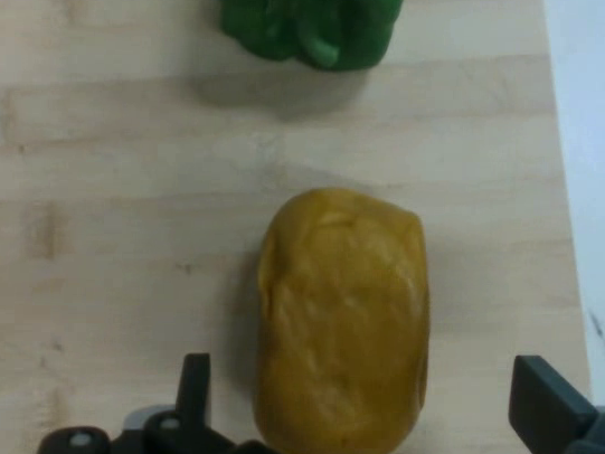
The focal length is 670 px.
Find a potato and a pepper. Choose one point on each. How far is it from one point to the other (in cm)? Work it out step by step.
Potato: at (342, 324), depth ≈ 20.0 cm
Pepper: at (313, 18), depth ≈ 23.4 cm
Gap across the image ≈ 10.2 cm
Depth gap = 23.4 - 20.0 = 3.4 cm
Total distance = √(gap across the image² + depth gap²) = √(10.2² + 3.4²) = 10.8 cm
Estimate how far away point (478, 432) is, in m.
0.242
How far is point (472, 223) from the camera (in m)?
0.252
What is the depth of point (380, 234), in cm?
20.6
